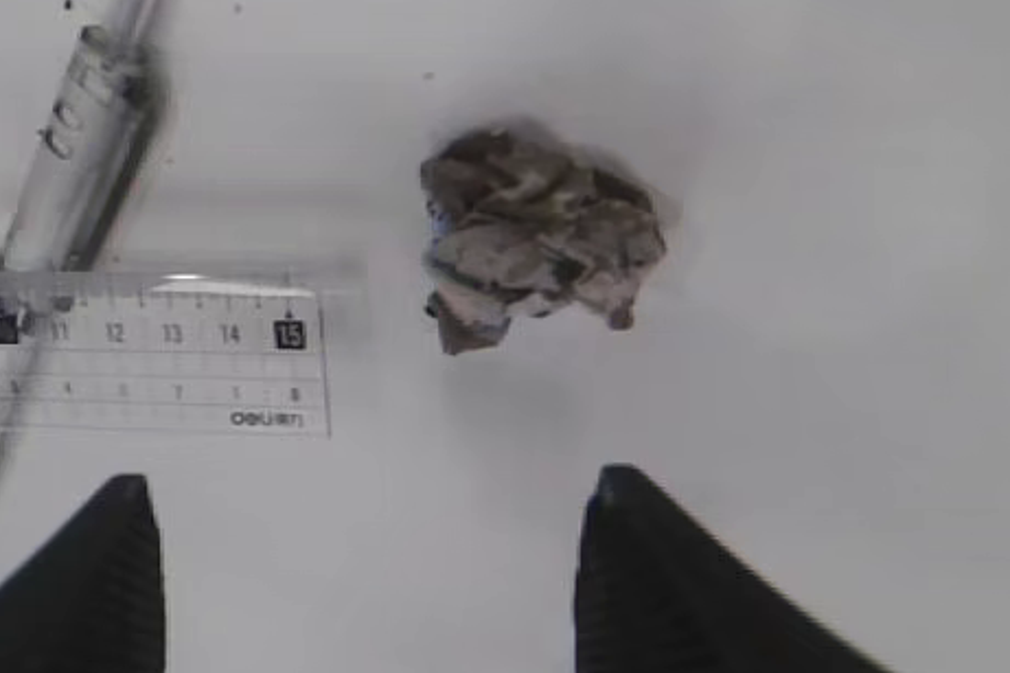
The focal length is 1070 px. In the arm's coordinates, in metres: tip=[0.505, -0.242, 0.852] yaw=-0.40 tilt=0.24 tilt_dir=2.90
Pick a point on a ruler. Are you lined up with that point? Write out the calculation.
Ruler: at (145, 351)
Spot straight below the gripper: (424, 318)
Error right in the picture ≈ -0.049 m
Error up in the picture ≈ -0.016 m
Picture right, in the arm's axes = (cos(yaw), sin(yaw)) = (cos(-0.40), sin(-0.40)) = (0.921, -0.389)
Picture up, in the arm's axes = (-sin(yaw), cos(yaw)) = (0.389, 0.921)
Move = error right × picture right + error up × picture up = -0.049 × (0.921, -0.389) + (-0.016) × (0.389, 0.921) = (-0.051, 0.004) m
Goal = tip + move = (0.505, -0.242) + (-0.051, 0.004) = (0.454, -0.238) m
Distance to move = √((-0.051)² + 0.004²) = 0.051 m
Lined up (within 0.02 m)? 0.051 ≥ 0.02, so no
